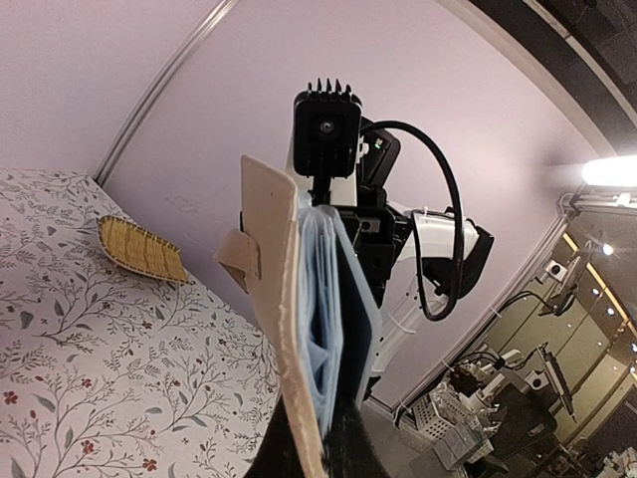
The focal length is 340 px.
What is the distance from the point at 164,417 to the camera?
0.36 m

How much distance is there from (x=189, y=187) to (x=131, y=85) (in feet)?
0.99

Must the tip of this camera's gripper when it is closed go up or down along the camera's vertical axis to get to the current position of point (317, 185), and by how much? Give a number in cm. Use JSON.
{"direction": "up", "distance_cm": 8.3}

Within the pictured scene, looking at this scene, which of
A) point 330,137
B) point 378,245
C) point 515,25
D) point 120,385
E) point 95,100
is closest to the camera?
point 330,137

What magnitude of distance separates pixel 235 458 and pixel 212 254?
0.52 meters

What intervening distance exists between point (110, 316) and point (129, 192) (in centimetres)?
47.5

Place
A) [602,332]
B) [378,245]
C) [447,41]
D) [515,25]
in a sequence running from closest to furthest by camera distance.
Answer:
[378,245], [447,41], [515,25], [602,332]

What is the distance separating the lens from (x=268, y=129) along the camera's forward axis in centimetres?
77.0

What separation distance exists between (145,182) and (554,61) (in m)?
2.32

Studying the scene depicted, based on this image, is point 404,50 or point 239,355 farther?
point 404,50

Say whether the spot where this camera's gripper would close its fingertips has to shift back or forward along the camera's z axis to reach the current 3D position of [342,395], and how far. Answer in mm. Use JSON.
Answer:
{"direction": "back", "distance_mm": 20}

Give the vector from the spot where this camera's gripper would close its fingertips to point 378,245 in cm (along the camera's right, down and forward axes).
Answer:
(4.3, -4.4, 13.4)

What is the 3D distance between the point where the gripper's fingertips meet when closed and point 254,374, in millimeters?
554

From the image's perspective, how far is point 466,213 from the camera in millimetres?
758

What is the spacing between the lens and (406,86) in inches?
29.06

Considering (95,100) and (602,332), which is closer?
(95,100)

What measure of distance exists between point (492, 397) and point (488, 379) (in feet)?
0.27

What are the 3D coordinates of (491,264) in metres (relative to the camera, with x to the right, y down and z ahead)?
(0.438, 0.076, 0.766)

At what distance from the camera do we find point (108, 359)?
0.38 metres

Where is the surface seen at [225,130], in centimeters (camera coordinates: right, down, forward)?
(-21.7, -24.9, 77.6)

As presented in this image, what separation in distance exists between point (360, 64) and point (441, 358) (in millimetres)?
764

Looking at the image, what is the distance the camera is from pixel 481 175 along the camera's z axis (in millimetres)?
748

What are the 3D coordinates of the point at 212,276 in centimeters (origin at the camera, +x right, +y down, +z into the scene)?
(-25.5, 10.5, 81.2)

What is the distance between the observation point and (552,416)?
1.34m

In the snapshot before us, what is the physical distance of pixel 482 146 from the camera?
740 mm

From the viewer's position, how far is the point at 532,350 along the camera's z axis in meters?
0.73

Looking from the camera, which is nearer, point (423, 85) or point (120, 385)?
point (120, 385)
